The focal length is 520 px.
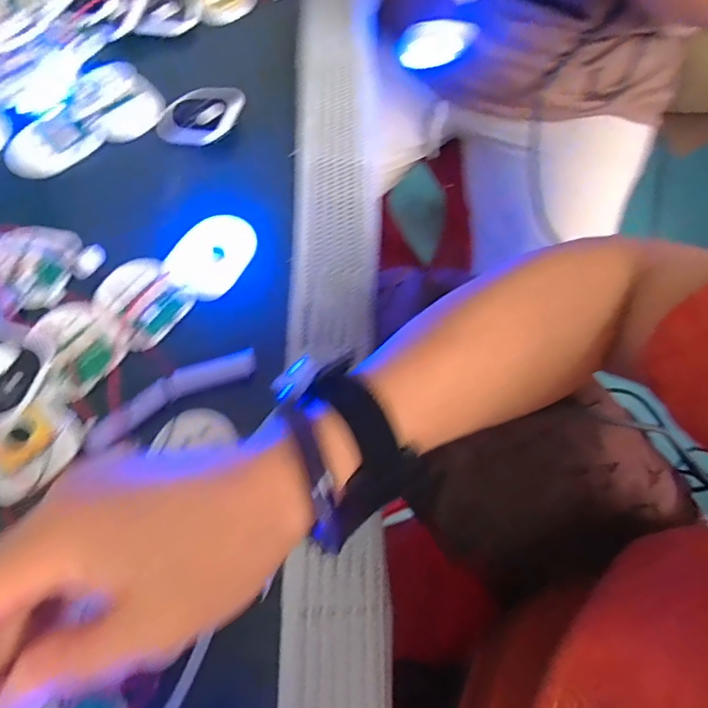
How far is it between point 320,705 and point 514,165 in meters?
0.503

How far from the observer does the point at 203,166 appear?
0.410 m

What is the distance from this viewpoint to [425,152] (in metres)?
0.640

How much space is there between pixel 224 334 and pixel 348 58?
264mm

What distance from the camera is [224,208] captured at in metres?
0.395

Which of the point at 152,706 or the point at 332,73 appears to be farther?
the point at 332,73

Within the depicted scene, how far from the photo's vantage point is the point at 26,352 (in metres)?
0.322

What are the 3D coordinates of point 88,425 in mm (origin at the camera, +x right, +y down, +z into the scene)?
(-157, 41, 320)

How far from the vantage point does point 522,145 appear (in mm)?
529

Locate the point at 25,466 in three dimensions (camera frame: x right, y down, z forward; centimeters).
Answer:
(-18.4, 6.2, 30.7)

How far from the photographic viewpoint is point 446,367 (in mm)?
233

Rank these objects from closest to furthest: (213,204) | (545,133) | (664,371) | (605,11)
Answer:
(664,371) → (213,204) → (605,11) → (545,133)

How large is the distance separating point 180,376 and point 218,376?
0.89 inches

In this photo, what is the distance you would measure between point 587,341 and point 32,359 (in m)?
0.314

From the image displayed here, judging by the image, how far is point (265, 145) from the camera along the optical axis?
41.3 centimetres

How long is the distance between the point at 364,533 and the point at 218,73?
0.390 m

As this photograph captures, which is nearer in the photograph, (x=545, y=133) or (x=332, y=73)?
(x=332, y=73)

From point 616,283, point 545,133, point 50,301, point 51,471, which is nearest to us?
point 616,283

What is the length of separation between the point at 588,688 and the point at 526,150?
46.7 centimetres

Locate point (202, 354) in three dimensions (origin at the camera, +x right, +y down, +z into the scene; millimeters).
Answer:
(-99, -1, 346)

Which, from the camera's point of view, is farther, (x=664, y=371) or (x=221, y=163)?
(x=221, y=163)

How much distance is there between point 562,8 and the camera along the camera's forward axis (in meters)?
0.448

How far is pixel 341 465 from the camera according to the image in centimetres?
20.3
